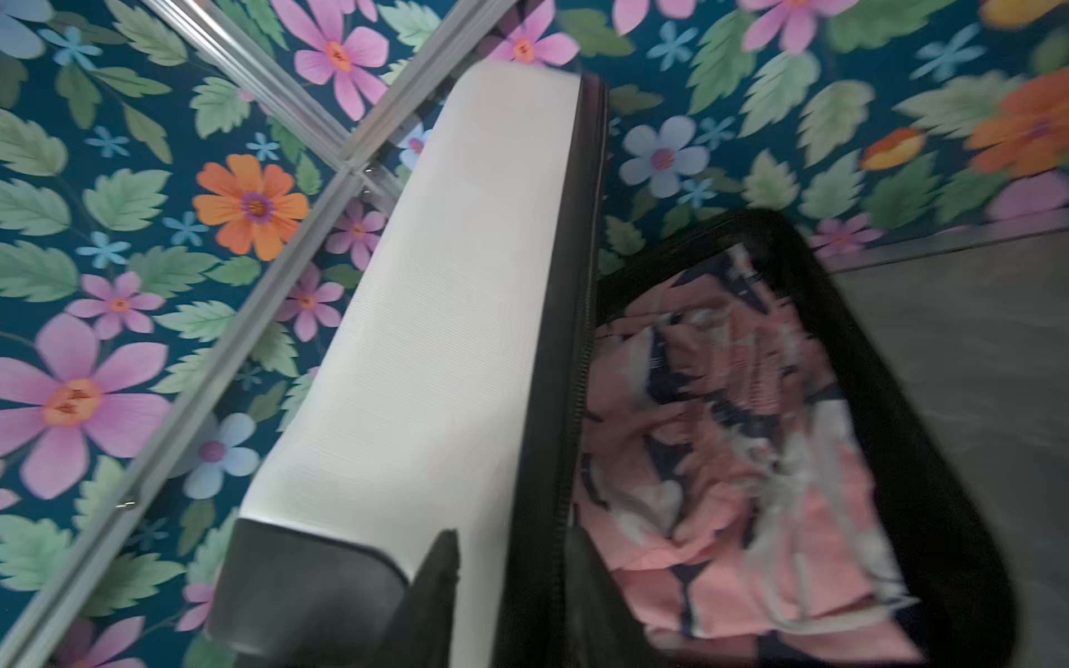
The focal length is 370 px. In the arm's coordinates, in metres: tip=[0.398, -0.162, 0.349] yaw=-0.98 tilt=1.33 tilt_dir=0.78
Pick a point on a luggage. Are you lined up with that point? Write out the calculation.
Luggage: at (439, 323)
Where the gripper would land, going straight down: (512, 553)
Gap right in the picture ≈ -0.014 m
Gap up in the picture ≈ 0.069 m
Picture right, in the arm's axes = (cos(yaw), sin(yaw)) = (cos(-0.98), sin(-0.98)) = (0.557, -0.830)
Picture up, in the arm's axes = (-sin(yaw), cos(yaw)) = (0.830, 0.557)
Move = gap right × picture right + gap up × picture up = -0.014 × (0.557, -0.830) + 0.069 × (0.830, 0.557) = (0.049, 0.050) m
Target = tip + move = (0.398, -0.162) + (0.049, 0.050) = (0.447, -0.112) m
Distance to move = √(0.049² + 0.050²) = 0.070 m
Lined up (within 0.02 m)? 0.070 ≥ 0.02, so no
